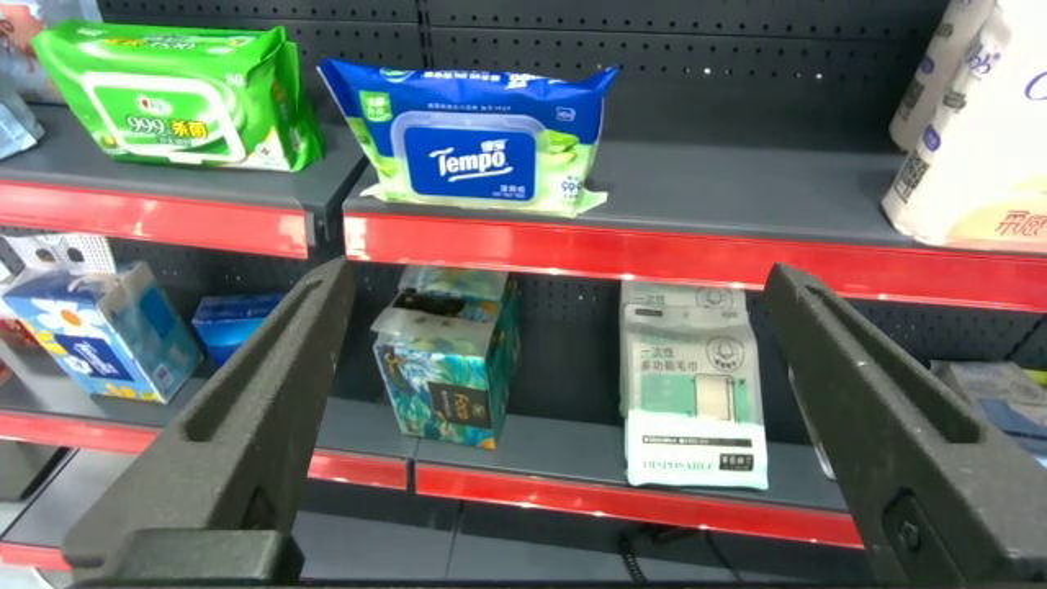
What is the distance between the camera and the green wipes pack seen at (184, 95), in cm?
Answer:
About 41.5 cm.
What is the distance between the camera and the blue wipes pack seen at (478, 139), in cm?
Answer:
About 37.9 cm.
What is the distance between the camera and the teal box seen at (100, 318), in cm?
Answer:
About 65.1 cm.
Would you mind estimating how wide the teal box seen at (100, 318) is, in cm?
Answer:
It's about 20.2 cm across.
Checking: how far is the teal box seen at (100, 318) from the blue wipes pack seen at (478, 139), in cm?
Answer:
Roughly 57.2 cm.
